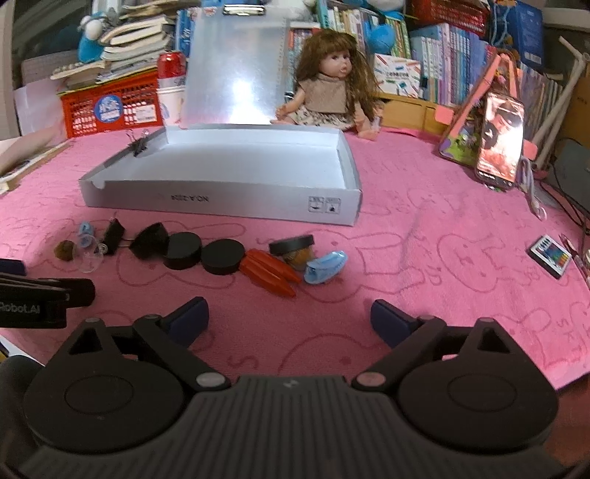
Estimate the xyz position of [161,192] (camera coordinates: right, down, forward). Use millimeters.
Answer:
(-123, -40, 238)

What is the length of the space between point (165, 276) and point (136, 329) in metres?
0.117

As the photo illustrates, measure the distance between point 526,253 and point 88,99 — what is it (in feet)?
3.239

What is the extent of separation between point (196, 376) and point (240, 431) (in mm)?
22

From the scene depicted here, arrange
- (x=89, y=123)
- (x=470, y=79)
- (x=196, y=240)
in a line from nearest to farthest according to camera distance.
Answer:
(x=196, y=240), (x=470, y=79), (x=89, y=123)

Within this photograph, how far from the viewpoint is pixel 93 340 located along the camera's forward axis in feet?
0.228

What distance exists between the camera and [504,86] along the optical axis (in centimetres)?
33.0

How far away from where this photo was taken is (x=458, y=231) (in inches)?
9.90

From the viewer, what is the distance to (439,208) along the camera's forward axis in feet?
0.949

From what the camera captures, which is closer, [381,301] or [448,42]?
[381,301]

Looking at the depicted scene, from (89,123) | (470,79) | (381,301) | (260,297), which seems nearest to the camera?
(381,301)

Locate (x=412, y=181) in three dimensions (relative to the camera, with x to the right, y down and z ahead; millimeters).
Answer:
(168, -74, 353)

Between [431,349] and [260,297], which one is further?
[260,297]

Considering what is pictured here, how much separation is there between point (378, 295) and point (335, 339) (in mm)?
49

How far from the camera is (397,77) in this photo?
1.793 ft

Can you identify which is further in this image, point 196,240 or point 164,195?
point 164,195

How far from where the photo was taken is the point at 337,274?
0.647ft

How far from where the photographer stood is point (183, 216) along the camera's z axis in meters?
0.247

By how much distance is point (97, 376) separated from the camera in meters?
0.048

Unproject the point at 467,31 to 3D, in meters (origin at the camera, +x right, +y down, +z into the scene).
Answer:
(0.469, -0.541, 0.464)

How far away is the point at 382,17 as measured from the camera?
1.667 ft

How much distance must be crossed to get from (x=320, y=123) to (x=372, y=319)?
479 millimetres

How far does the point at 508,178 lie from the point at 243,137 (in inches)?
17.80
